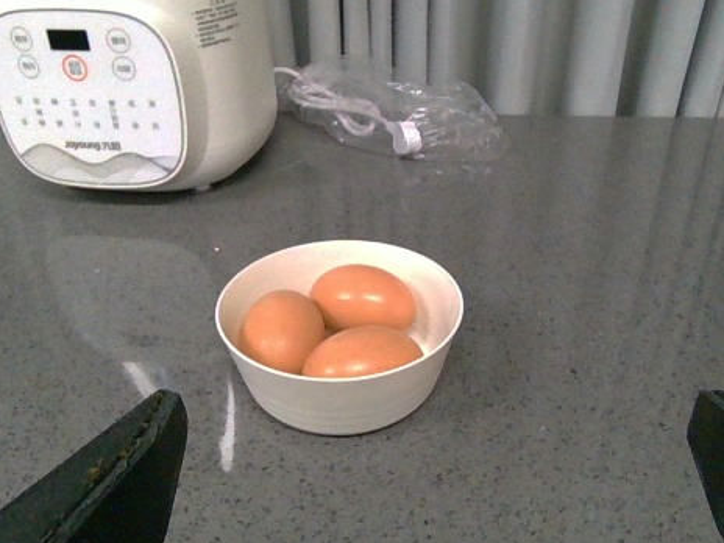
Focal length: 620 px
### Estimate the distance between the camera and point column 551, row 55.
~70.6 centimetres

### Estimate the distance between the camera and point column 351, row 286.
~32.6 centimetres

### Estimate the distance between the camera and point column 699, row 434.
~9.7 centimetres

